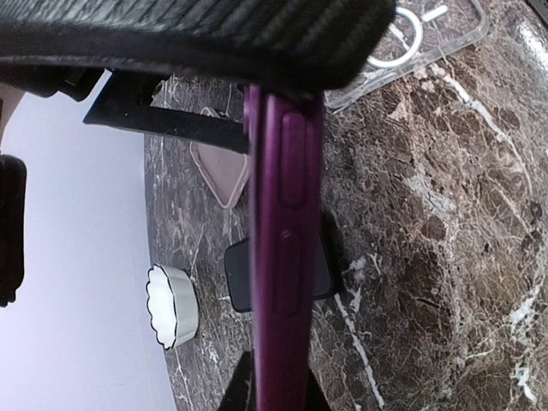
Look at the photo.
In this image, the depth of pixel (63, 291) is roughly 49 cm.
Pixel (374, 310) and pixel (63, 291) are 59 cm apart.
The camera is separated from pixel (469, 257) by 15 cm.
